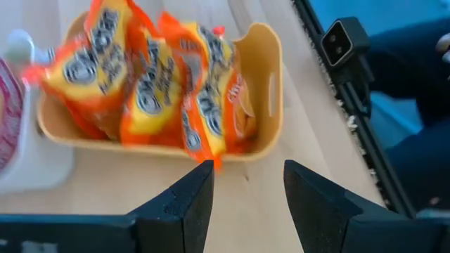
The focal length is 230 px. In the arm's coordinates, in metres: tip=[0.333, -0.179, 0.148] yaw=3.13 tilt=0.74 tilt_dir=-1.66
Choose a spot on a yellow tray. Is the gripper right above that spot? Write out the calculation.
Yellow tray: at (258, 46)
Spot straight below the gripper: (227, 199)
Offset right in the image: about 0.028 m
Offset up in the image: about 0.148 m
Image right, in the arm's axes = (cos(yaw), sin(yaw)) = (cos(3.13), sin(3.13)) = (-1.000, 0.012)
Image up, in the arm's axes = (-sin(yaw), cos(yaw)) = (-0.012, -1.000)
Move = offset right * image right + offset up * image up = 0.028 * (-1.000, 0.012) + 0.148 * (-0.012, -1.000) = (-0.030, -0.148) m
Target = tip + move = (0.333, -0.179) + (-0.030, -0.148) = (0.303, -0.327) m
Distance to move = sqrt((-0.030)^2 + (-0.148)^2) = 0.151 m
Lined up (within 0.02 m)? 0.151 >= 0.02, so no
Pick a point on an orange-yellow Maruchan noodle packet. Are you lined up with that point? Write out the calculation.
Orange-yellow Maruchan noodle packet: at (150, 126)
Spot straight below the gripper: (227, 199)
Offset right in the image: about -0.071 m
Offset up in the image: about 0.052 m
Image right, in the arm's axes = (cos(yaw), sin(yaw)) = (cos(3.13), sin(3.13)) = (-1.000, 0.012)
Image up, in the arm's axes = (-sin(yaw), cos(yaw)) = (-0.012, -1.000)
Move = offset right * image right + offset up * image up = -0.071 * (-1.000, 0.012) + 0.052 * (-0.012, -1.000) = (0.070, -0.053) m
Target = tip + move = (0.333, -0.179) + (0.070, -0.053) = (0.403, -0.232) m
Distance to move = sqrt(0.070^2 + (-0.053)^2) = 0.088 m
Lined up (within 0.02 m)? 0.088 >= 0.02, so no
